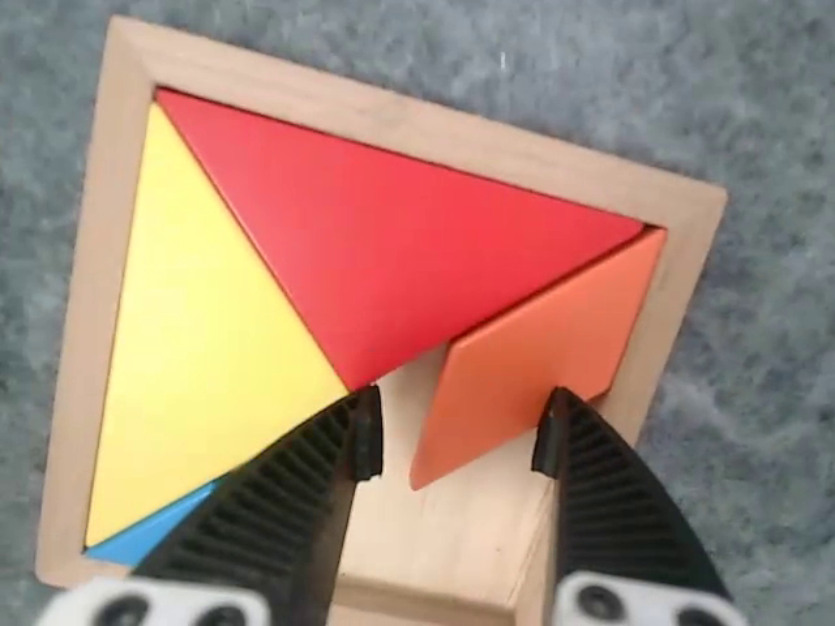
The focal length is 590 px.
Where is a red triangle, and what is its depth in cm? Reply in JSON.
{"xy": [393, 249], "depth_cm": 11.5}
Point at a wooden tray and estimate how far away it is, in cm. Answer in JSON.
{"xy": [393, 124], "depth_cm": 11.0}
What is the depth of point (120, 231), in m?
0.116
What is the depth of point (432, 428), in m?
0.126
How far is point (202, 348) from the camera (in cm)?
12.0
